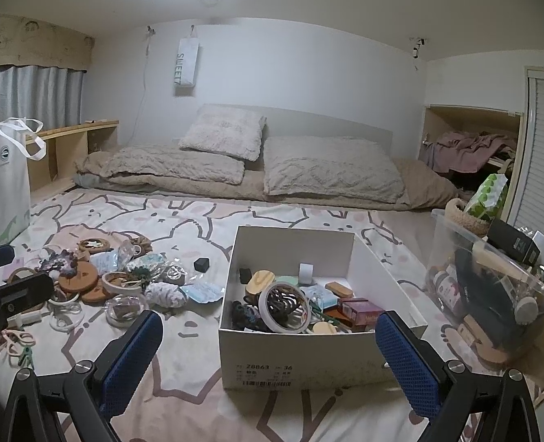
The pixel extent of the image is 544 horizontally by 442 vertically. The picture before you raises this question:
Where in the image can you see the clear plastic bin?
[501,298]

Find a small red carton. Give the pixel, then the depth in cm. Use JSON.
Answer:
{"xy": [362, 311], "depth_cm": 36.4}

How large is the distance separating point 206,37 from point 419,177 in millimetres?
1402

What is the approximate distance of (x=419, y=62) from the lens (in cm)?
120.1

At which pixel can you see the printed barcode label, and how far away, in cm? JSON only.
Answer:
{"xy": [264, 374], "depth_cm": 26.1}

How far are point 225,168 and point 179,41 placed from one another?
0.89 metres

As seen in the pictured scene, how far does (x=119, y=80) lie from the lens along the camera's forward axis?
116.3cm

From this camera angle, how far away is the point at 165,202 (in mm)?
875

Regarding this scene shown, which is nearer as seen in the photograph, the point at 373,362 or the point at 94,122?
the point at 373,362

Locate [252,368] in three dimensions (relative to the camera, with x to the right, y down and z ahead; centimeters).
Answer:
(-2.2, 17.2, 25.7)

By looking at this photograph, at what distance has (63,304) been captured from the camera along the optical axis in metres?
0.33

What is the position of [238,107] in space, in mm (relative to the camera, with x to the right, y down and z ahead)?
(-183, -639, 1306)

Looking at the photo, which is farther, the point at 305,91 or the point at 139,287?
the point at 305,91

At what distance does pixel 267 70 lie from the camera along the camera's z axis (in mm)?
1232

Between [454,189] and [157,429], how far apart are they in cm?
148.5

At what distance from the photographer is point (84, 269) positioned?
42.0 cm

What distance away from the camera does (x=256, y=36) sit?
114.0 centimetres

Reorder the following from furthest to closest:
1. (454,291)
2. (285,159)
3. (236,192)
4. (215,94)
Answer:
(215,94) > (285,159) > (236,192) > (454,291)

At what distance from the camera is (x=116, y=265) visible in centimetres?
46.5

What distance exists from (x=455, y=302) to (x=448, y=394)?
0.51 m
